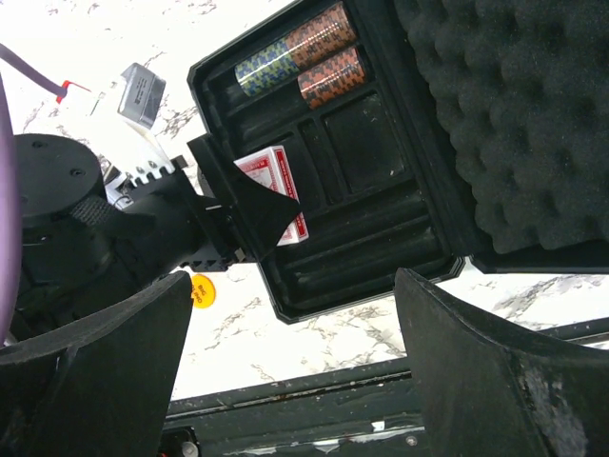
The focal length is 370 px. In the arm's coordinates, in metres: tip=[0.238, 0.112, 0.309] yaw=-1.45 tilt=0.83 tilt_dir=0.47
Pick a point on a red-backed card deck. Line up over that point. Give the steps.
Red-backed card deck: at (267, 167)
Going straight down, the gripper lands at: (393, 225)
Error right in the image ≈ -0.100 m
Error up in the image ≈ 0.059 m
Image right, in the arm's axes = (cos(yaw), sin(yaw)) = (cos(-1.45), sin(-1.45)) = (0.121, -0.993)
Image up, in the arm's axes = (-sin(yaw), cos(yaw)) = (0.993, 0.121)
Move = error right · image right + error up · image up = -0.100 · (0.121, -0.993) + 0.059 · (0.993, 0.121) = (0.046, 0.106) m
New position = tip + move = (0.238, 0.112) + (0.046, 0.106) = (0.284, 0.218) m
Length of the move = √(0.046² + 0.106²) = 0.116 m
Lined up before the move (within 0.02 m)? 0.116 ≥ 0.02, so no
